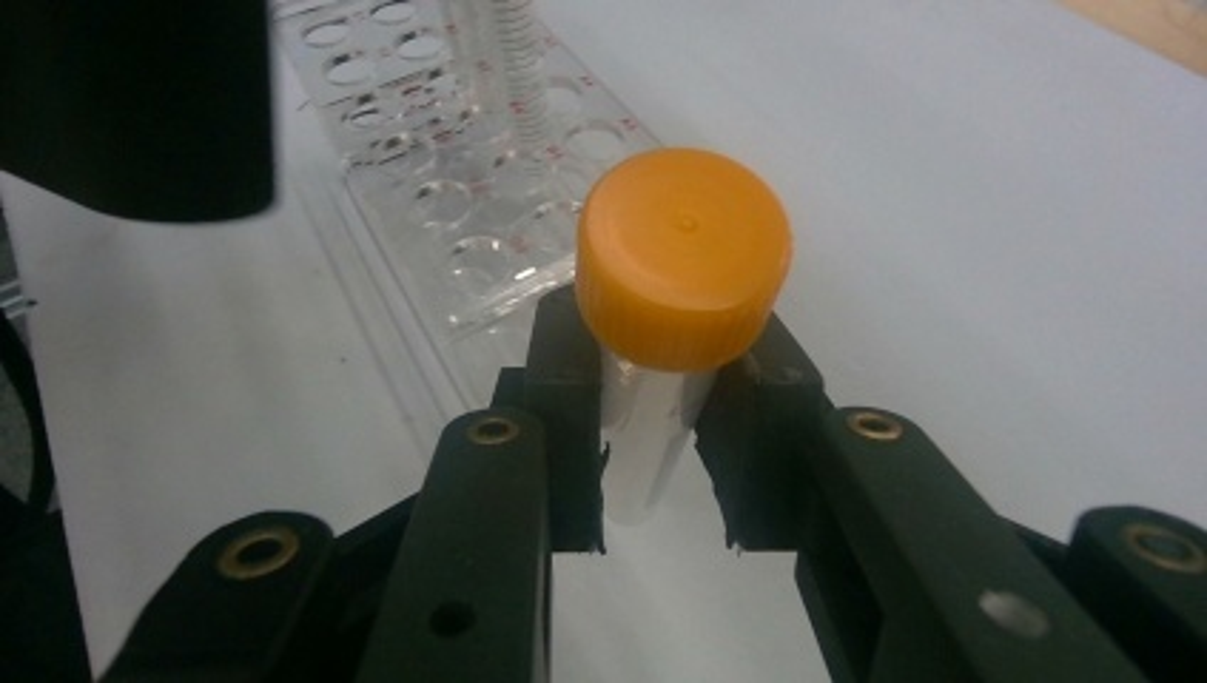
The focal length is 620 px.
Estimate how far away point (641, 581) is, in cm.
18.0
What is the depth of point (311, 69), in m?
0.20
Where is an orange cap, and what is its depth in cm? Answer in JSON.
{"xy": [684, 234], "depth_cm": 6.6}
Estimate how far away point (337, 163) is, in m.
0.27
